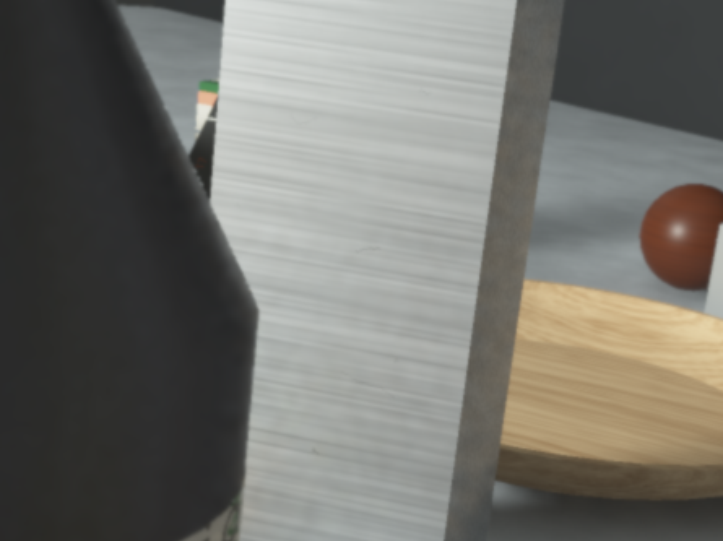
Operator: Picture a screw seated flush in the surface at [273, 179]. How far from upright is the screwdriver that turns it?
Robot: about 90°
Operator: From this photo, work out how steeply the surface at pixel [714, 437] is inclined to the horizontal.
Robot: about 0°
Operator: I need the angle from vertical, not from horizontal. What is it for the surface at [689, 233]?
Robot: about 14°
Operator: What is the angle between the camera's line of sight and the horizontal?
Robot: about 14°
